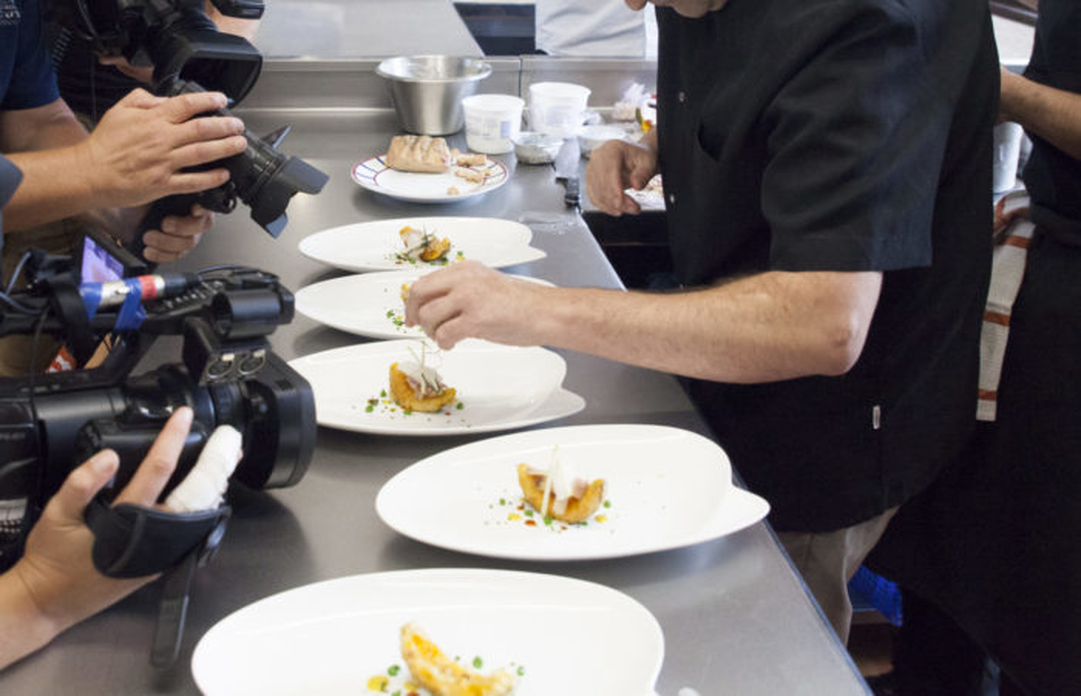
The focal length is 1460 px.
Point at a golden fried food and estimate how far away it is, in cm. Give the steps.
Position in the image: (573, 503)
Edges: (519, 485), (598, 506)
Apparent size = √((598 - 519)² + (506 - 485)²) = 82 px
Actual size ≈ 6.7 cm
Depth = focal length · actual size / apparent size = 1460 · 6.7 / 82 = 119.3 cm
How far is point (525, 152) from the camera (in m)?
2.07
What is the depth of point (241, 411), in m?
1.15
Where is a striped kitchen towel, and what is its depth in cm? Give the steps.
Position in the image: (1003, 295)
Edges: (982, 420), (1018, 192)
Apparent size = √((1018 - 982)² + (420 - 192)²) = 231 px
Actual size ≈ 24.4 cm
Depth = focal length · actual size / apparent size = 1460 · 24.4 / 231 = 154.2 cm
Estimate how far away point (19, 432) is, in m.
1.04
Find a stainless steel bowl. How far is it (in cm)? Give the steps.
Position in the image: (431, 90)
Edges: (391, 94), (490, 73)
Apparent size = √((490 - 391)² + (94 - 73)²) = 101 px
Actual size ≈ 15.0 cm
Depth = focal length · actual size / apparent size = 1460 · 15.0 / 101 = 216.8 cm
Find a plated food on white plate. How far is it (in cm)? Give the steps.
Position in the image: (570, 493)
Edges: (376, 502), (762, 499)
Apparent size = √((762 - 376)² + (502 - 499)²) = 386 px
Actual size ≈ 32.2 cm
Depth = focal length · actual size / apparent size = 1460 · 32.2 / 386 = 121.8 cm
